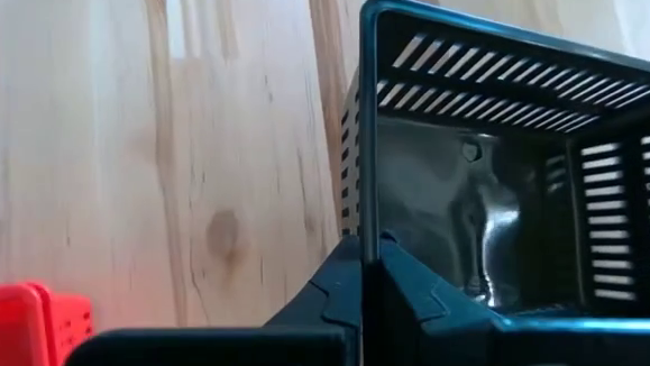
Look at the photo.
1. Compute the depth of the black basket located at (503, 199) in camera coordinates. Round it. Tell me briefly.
The black basket located at (503, 199) sits about 20 centimeters away.
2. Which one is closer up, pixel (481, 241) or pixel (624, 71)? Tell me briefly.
Pixel (624, 71) is the nearer one.
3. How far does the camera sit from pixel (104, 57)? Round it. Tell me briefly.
It's roughly 22 centimeters from the lens.
